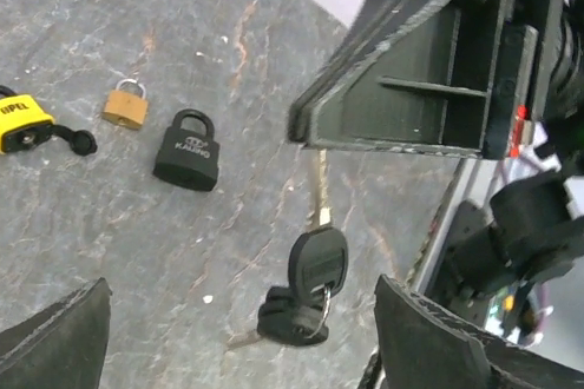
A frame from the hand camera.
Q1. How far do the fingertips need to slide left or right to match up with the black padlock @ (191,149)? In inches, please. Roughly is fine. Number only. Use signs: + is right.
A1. -2

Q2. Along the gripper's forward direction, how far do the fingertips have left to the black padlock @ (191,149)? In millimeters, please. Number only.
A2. 269

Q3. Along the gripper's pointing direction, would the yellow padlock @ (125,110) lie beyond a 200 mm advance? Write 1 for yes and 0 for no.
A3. 1

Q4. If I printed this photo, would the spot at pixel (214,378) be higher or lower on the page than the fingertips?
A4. lower

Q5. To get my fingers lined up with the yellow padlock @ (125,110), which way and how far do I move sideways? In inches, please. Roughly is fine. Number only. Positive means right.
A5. -4

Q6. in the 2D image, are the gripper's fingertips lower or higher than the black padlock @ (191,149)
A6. lower

